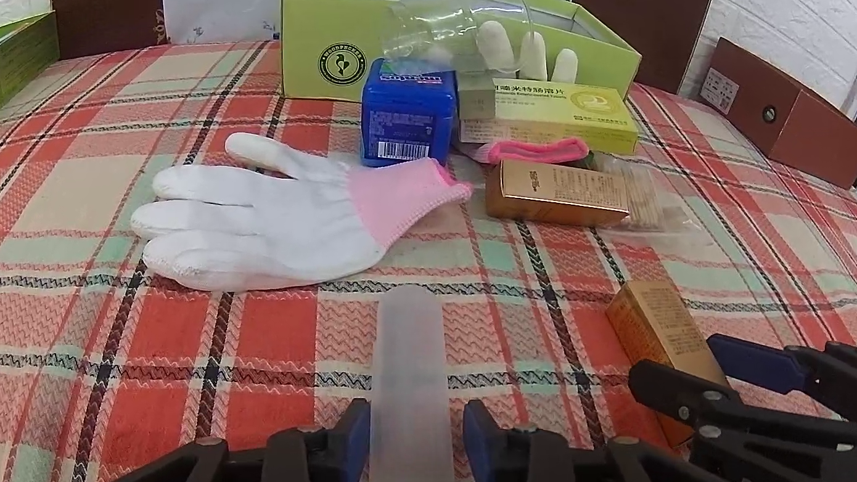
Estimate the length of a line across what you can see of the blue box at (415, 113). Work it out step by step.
Real size ≈ 5.5 cm
Endpoints: (360, 113), (457, 113)
Size in the image = 457 - 360 = 97 px
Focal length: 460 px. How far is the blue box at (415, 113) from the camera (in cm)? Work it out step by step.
Distance from the camera = focal length * real size / size in the image = 460 * 5.5 / 97 = 26.1 cm
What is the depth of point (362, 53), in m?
0.296
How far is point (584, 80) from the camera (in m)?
0.308
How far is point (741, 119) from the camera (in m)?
0.472
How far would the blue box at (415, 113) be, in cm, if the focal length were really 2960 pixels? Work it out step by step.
Distance from the camera = focal length * real size / size in the image = 2960 * 5.5 / 97 = 167.8 cm
